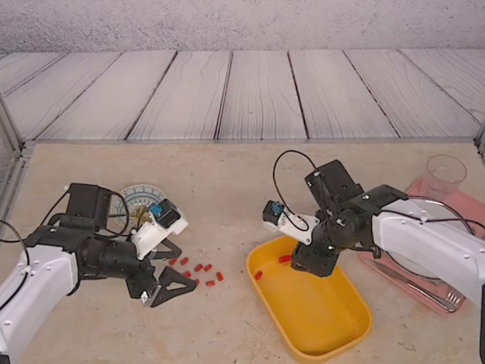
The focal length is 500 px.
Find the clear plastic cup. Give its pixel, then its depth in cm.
(446, 174), 110.3 cm
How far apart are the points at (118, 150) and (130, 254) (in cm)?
54.0
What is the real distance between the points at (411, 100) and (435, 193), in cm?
24.1
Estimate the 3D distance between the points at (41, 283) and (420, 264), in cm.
44.6
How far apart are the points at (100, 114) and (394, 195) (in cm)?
78.2
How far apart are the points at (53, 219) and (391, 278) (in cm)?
64.7
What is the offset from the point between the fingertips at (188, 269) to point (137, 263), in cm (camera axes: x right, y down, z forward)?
-7.0, -2.4, -7.6
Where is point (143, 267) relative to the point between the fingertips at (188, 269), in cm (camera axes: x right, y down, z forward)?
-6.0, -2.0, -8.7
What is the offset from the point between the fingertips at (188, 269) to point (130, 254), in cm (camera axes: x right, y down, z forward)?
-8.1, -3.7, -7.8
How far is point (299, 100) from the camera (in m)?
1.183
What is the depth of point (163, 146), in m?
1.234
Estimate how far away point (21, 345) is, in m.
0.500
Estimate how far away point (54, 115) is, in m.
1.212
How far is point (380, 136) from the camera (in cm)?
126.8
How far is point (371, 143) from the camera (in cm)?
124.4
